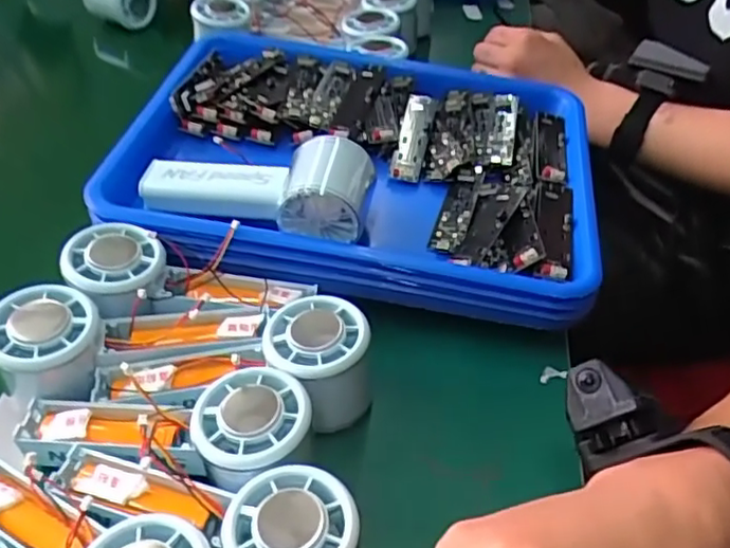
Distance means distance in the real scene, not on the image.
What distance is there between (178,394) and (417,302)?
156 millimetres

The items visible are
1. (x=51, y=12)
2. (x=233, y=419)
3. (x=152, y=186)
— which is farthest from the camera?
(x=51, y=12)

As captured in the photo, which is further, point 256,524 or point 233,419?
point 233,419

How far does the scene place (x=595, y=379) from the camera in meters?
0.298

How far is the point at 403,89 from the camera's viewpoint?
1.850ft

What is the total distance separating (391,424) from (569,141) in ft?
0.918

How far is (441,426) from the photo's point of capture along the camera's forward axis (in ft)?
1.338

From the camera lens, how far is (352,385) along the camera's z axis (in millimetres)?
357

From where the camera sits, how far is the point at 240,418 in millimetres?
316

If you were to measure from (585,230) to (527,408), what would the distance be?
12.9cm

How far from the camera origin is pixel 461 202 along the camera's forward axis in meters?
0.485

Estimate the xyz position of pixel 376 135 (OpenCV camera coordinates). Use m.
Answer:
(0.009, -0.106, 0.511)

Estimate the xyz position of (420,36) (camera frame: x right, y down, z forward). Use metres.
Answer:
(0.065, -0.278, 0.779)

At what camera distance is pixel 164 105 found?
50.6 centimetres

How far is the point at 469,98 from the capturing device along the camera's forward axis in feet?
1.846

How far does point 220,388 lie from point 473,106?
0.343 m

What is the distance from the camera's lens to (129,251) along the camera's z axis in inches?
15.75

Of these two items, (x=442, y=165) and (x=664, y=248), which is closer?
(x=442, y=165)

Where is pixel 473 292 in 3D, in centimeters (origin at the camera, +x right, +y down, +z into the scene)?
(6.7, 1.1, 40.8)

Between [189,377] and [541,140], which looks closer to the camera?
[189,377]

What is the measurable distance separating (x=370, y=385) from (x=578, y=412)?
14.7 centimetres

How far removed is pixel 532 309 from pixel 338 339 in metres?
0.130

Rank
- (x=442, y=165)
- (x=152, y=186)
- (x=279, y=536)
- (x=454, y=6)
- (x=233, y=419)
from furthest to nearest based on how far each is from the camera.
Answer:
1. (x=454, y=6)
2. (x=442, y=165)
3. (x=152, y=186)
4. (x=233, y=419)
5. (x=279, y=536)
